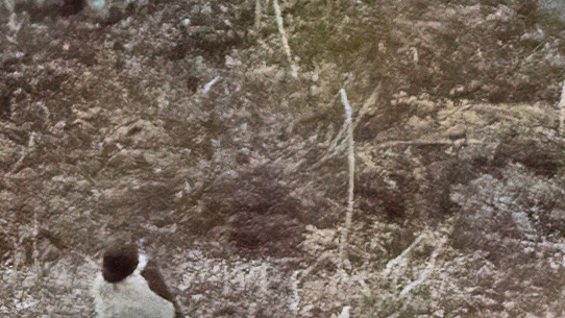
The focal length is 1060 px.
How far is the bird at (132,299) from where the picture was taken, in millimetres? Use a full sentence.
Relative to the camera, the bird at (132,299) sits at a depth of 1468 mm.
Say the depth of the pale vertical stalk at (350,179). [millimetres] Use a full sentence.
In camera coordinates, the pale vertical stalk at (350,179) has a depth of 1473 mm.
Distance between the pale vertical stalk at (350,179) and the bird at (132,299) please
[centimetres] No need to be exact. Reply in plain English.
Straight-line distance, the pale vertical stalk at (350,179) to the bird at (132,299): 35 cm.
